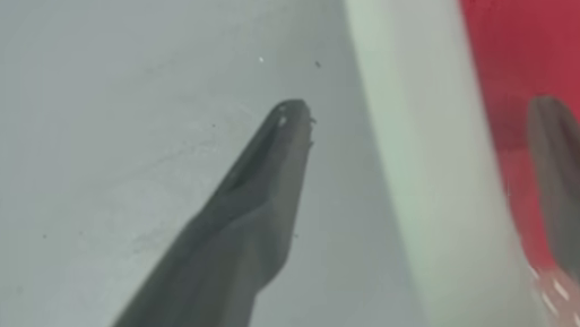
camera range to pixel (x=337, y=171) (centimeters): 25
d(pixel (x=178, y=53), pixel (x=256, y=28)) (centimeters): 3
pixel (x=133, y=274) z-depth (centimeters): 28
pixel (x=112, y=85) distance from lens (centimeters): 26
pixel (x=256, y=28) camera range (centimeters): 24
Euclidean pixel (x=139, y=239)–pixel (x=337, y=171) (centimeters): 9
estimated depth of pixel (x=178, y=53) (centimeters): 25
